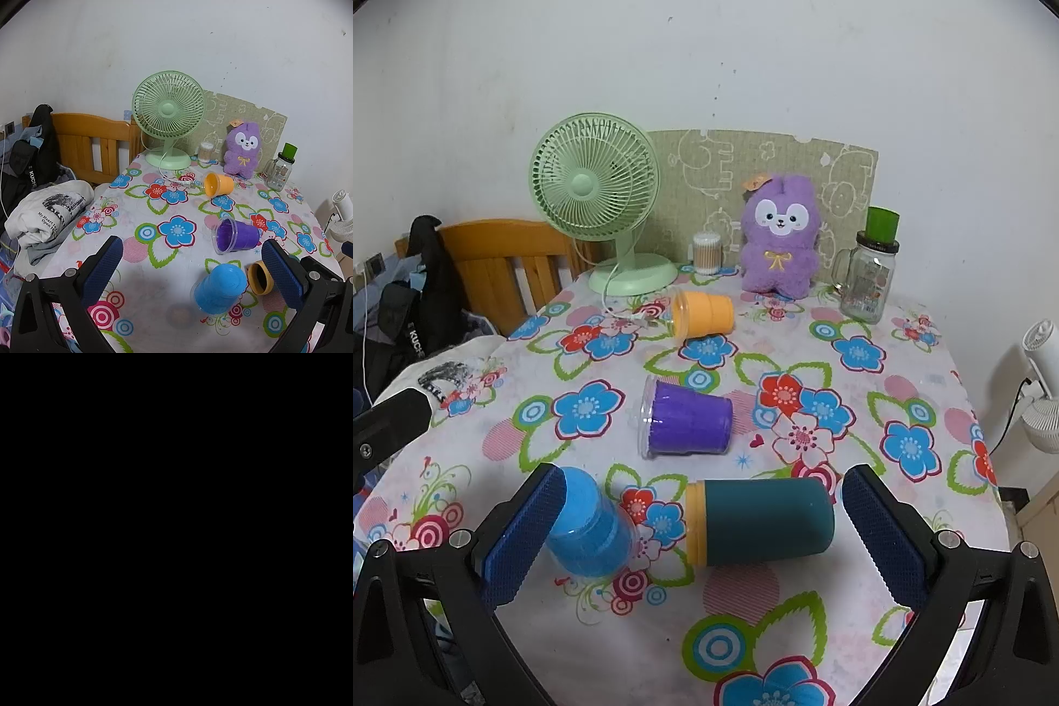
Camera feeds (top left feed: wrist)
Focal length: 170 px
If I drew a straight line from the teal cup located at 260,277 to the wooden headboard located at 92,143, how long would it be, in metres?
Approx. 0.875 metres.
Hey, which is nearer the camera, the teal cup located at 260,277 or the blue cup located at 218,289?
The blue cup.
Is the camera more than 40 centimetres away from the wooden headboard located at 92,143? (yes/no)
Yes.
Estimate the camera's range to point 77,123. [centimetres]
Approx. 69.8 centimetres.
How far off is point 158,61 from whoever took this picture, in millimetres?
Approx. 557 millimetres.
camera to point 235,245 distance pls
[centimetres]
Approx. 27.6 centimetres.
